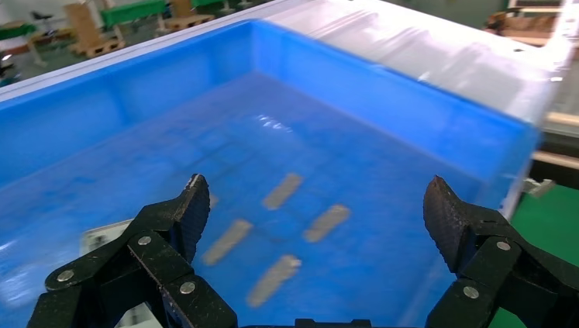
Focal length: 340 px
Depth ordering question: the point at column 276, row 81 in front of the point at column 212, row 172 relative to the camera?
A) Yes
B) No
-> B
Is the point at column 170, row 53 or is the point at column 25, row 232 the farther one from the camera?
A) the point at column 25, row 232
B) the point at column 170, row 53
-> B
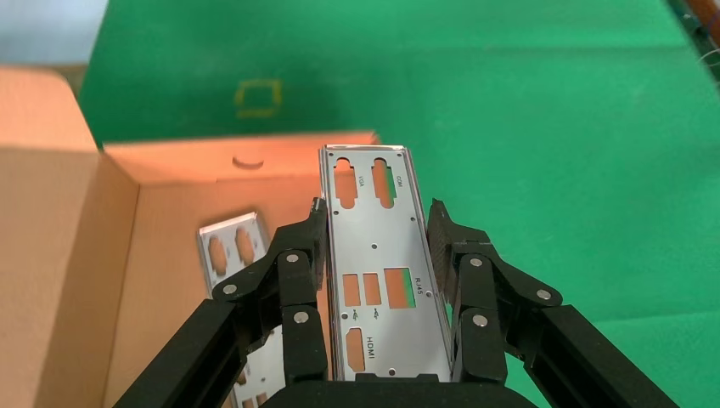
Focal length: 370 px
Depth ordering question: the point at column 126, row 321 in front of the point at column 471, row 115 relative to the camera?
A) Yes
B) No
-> A
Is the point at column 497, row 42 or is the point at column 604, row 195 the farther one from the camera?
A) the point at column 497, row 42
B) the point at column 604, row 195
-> A
